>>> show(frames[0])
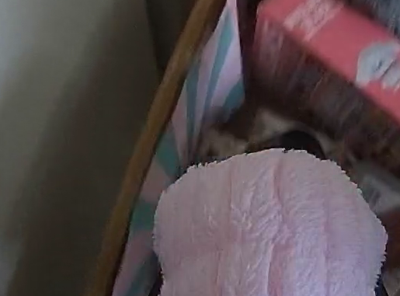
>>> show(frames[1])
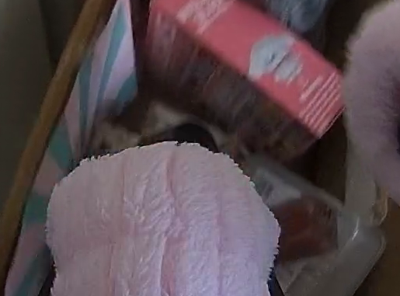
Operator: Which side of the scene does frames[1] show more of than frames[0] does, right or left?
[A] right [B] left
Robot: [A] right
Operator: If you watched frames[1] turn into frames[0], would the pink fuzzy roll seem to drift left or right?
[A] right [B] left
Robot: [A] right
